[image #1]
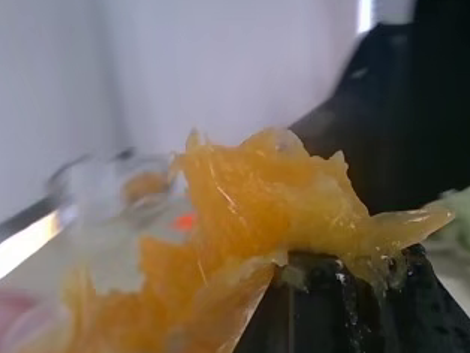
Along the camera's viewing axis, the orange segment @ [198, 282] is 3.7 inches out.
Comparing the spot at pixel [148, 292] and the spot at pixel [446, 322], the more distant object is the spot at pixel [148, 292].
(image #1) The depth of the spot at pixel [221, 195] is 3.6 inches.
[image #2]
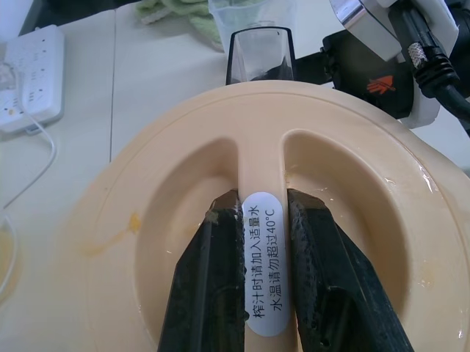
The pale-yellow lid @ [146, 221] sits 4.1 inches from the camera.
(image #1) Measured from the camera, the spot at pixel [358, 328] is 2.8 inches away.
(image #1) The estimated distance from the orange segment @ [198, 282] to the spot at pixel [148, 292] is 0.4 inches.
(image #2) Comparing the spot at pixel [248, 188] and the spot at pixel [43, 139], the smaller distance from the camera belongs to the spot at pixel [248, 188].
